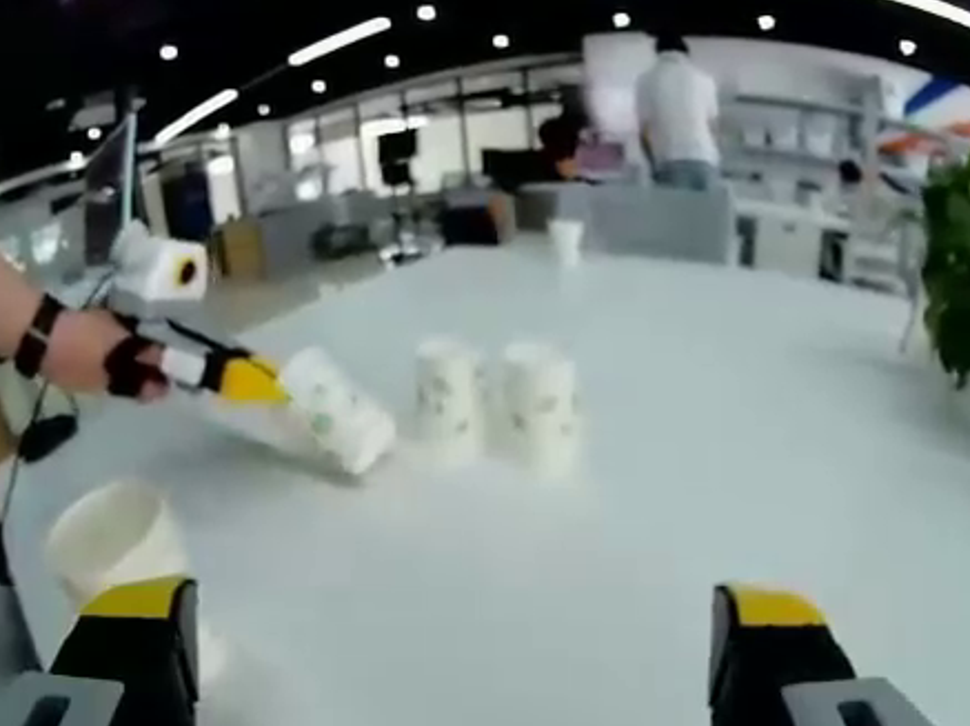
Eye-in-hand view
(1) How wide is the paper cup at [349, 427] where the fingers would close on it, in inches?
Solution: 2.0 inches
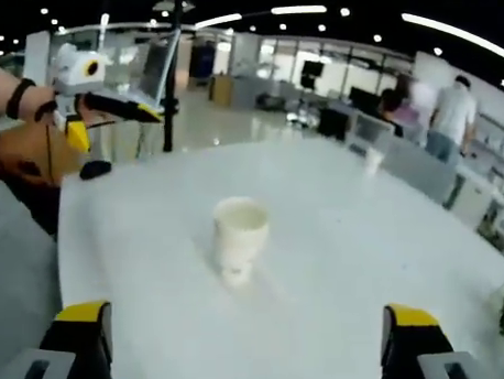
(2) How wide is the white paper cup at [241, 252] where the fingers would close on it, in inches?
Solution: 2.7 inches
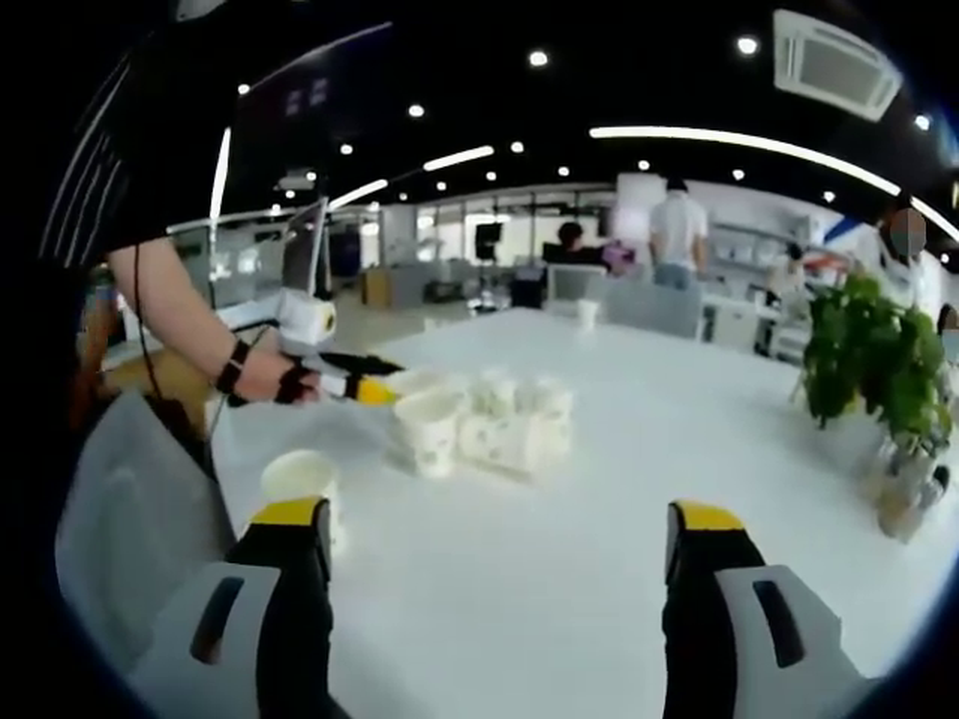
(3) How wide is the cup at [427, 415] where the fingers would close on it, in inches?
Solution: 2.6 inches
